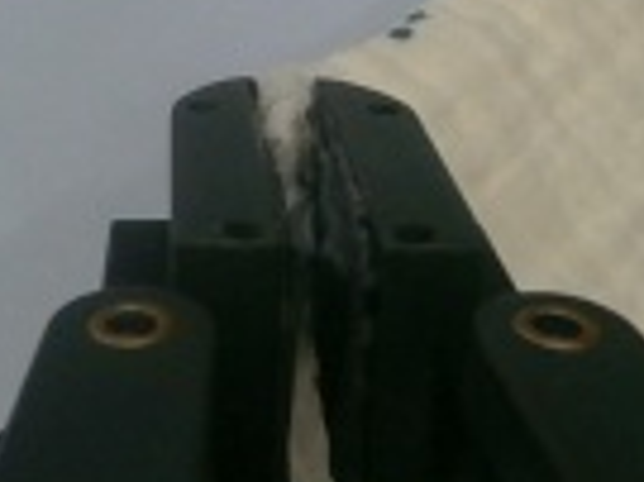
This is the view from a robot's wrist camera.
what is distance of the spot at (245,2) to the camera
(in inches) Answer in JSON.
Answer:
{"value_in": 6.8}
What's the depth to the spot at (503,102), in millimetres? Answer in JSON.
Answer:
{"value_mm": 145}
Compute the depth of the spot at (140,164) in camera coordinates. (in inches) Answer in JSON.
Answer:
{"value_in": 6.2}
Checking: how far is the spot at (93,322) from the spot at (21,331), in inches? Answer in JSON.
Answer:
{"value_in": 2.8}
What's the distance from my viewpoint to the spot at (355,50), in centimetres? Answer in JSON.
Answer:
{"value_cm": 16.7}
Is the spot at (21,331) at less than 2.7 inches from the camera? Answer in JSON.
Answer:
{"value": false}
